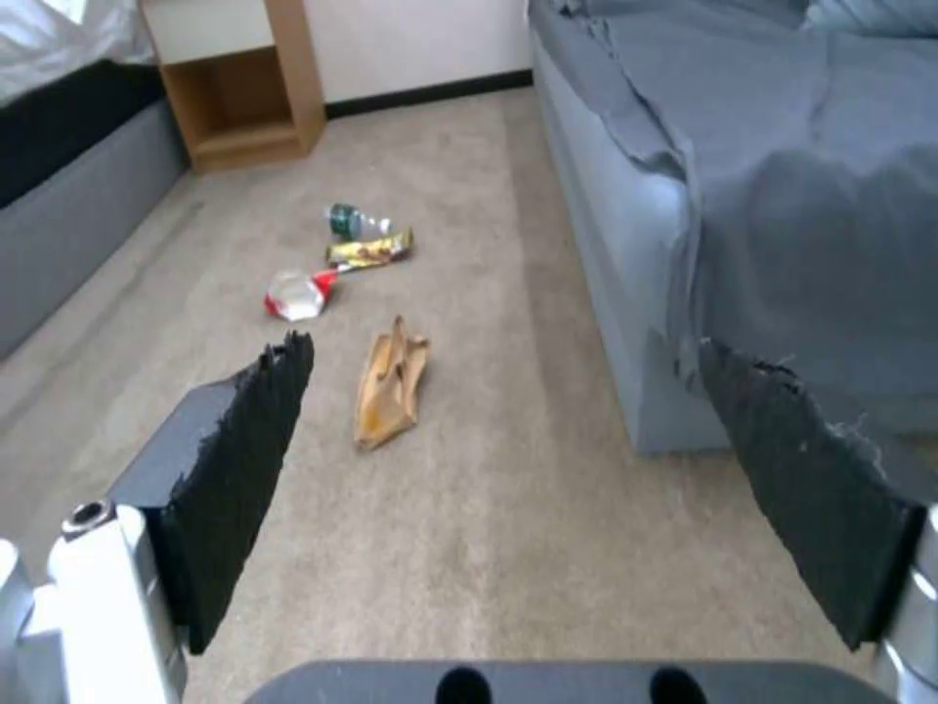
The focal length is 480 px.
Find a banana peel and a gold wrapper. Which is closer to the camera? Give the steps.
Banana peel: at (386, 409), depth ≈ 72.8 cm
Gold wrapper: at (347, 255), depth ≈ 110.3 cm
Depths: 72.8 < 110.3
Closer: banana peel
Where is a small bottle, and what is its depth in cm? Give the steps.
Position in the image: (350, 223)
Opposite edges: (328, 221), (390, 221)
Apparent span = 390 − 328 = 62 px
Real span ≈ 15.3 cm
Depth = focal length × real span ÷ apparent span = 480 × 15.3 ÷ 62 = 118.5 cm
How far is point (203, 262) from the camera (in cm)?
121.0
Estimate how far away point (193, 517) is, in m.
0.073
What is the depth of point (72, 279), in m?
1.165
